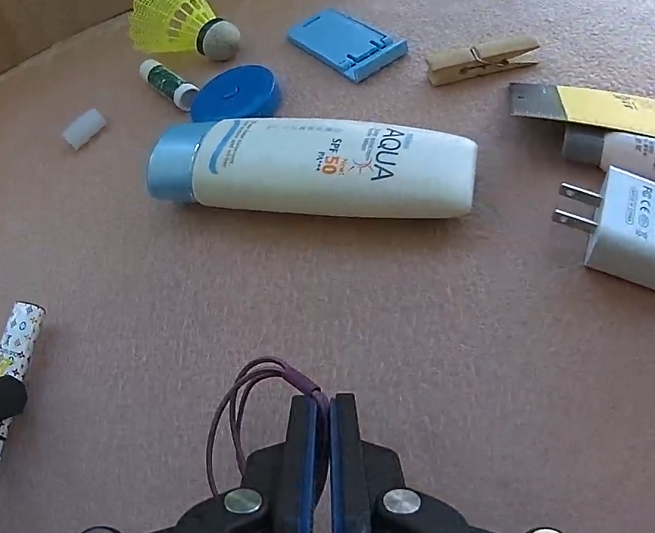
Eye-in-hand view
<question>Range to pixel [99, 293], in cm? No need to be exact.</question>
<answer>21</answer>
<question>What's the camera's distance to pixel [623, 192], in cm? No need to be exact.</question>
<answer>14</answer>
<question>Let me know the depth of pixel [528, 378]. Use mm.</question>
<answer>142</answer>
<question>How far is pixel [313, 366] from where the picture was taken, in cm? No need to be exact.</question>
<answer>17</answer>
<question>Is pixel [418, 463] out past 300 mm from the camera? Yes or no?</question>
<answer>No.</answer>
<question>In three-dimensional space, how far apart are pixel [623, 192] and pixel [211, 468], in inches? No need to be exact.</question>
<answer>7</answer>
